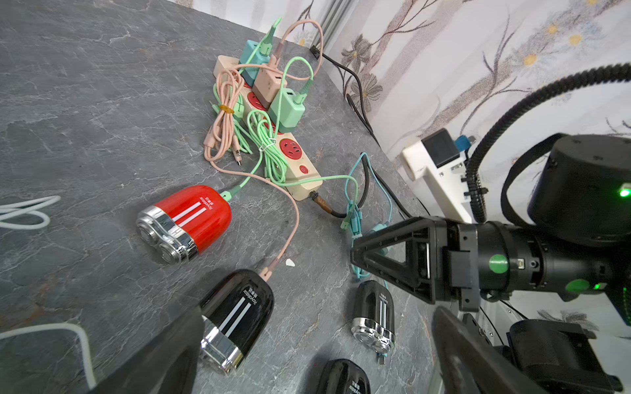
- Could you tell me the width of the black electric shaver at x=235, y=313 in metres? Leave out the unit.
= 0.052
